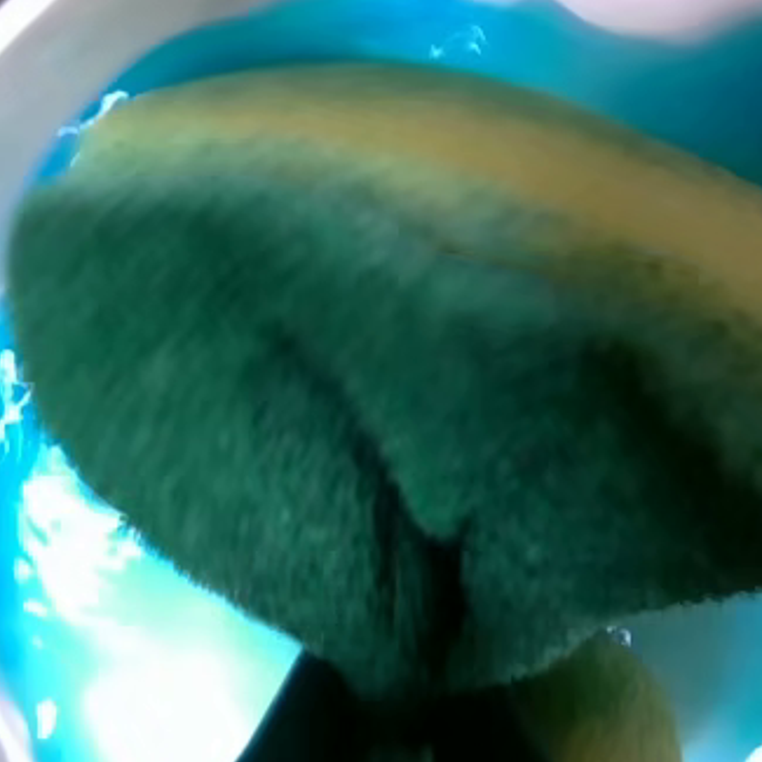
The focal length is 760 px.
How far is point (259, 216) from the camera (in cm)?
7.7
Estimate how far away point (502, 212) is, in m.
0.08
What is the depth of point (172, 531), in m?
0.08
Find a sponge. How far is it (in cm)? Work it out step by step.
Location: (495, 392)
Edge pixels: (325, 659), (589, 115)
Span in pixels = √((589 - 325)² + (659 - 115)²) = 605 px
Physical span ≈ 6.4 cm
Depth = focal length × physical span / span in pixels = 760 × 6.4 / 605 = 8.0 cm
